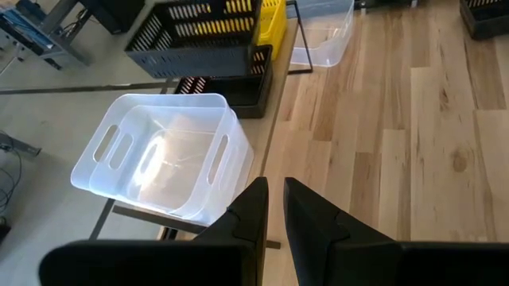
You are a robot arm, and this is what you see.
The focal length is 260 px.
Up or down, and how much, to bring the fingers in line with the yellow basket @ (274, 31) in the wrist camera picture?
8.7 cm up

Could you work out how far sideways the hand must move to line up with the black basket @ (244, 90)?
3.2 cm to the left

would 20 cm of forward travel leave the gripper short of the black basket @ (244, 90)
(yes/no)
Yes

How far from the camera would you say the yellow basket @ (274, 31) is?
40.7 cm

